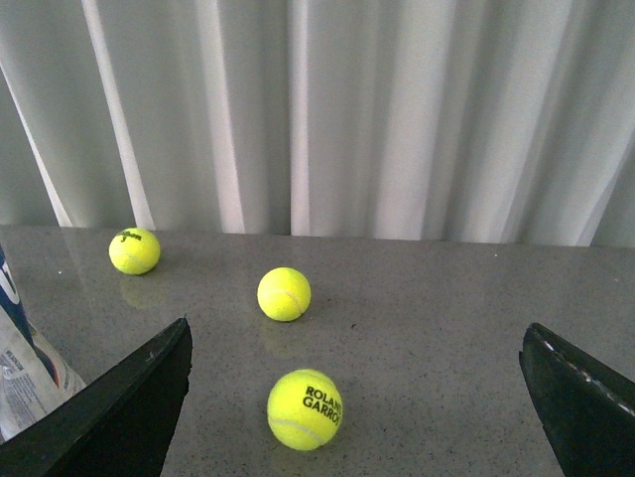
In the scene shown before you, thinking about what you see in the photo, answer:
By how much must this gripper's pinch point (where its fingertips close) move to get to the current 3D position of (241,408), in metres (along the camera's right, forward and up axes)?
(-0.085, 0.299, -0.146)

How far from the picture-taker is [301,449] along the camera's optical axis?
1.113 ft

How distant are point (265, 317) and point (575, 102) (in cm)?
58.4

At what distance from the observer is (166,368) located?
3.31 inches

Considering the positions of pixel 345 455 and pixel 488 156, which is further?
pixel 488 156

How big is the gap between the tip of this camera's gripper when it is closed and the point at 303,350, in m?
0.389

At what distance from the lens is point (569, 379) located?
0.268 ft

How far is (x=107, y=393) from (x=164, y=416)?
0.061 ft

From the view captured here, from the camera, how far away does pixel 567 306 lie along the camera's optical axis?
564mm

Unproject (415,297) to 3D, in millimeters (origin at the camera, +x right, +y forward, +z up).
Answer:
(141, 573, -79)

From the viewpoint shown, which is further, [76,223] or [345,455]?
[76,223]

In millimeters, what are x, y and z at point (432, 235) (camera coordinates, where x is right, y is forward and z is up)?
(216, 748, 16)

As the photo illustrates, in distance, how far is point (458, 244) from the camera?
28.18 inches

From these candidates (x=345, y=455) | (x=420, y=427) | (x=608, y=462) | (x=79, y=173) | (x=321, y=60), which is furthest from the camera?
(x=79, y=173)

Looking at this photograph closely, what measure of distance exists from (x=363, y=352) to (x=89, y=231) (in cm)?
55.7

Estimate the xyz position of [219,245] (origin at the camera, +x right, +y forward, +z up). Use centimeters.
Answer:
(-17.1, 68.8, -0.5)

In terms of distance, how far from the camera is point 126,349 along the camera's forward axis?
1.531ft

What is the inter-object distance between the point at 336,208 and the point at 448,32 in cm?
32.2

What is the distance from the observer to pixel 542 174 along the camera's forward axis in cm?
68.3

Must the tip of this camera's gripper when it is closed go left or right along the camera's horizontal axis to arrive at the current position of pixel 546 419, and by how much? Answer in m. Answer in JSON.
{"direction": "right", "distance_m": 0.044}

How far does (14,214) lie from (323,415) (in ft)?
2.433

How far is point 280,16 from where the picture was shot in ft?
1.861

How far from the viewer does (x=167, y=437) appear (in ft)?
0.289

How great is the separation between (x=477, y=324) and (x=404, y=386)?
6.21 inches

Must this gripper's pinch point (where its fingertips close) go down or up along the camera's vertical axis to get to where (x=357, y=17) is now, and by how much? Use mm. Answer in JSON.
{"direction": "up", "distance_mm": 342}

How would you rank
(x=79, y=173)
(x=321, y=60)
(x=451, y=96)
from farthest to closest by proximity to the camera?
(x=79, y=173)
(x=451, y=96)
(x=321, y=60)

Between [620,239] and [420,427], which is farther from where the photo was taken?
[620,239]
